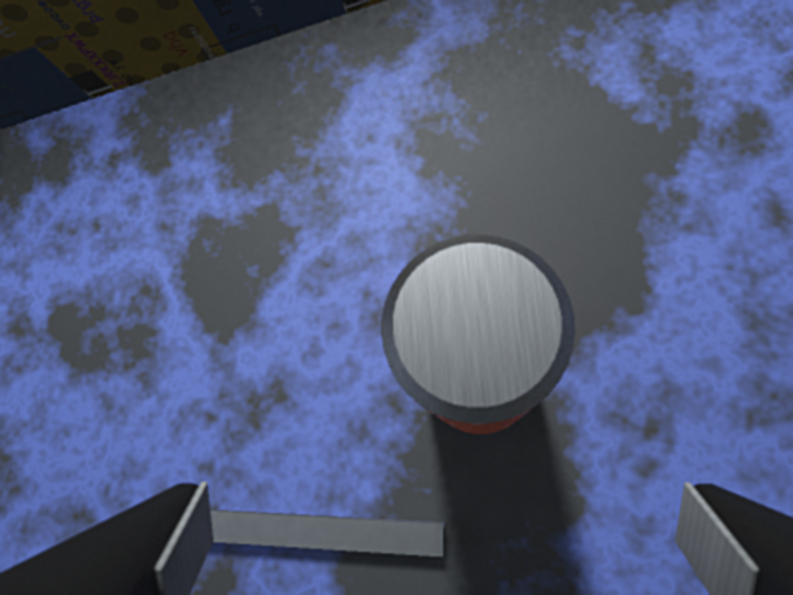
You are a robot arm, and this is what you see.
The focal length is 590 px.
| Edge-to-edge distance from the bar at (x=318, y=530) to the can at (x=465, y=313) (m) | 0.04 |
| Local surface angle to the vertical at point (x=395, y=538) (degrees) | 90 |
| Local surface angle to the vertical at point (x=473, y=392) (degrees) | 90 |
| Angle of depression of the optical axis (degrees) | 74 |
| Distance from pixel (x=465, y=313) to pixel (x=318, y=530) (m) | 0.16 |
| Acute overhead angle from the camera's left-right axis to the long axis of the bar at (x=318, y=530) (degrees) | 2 |
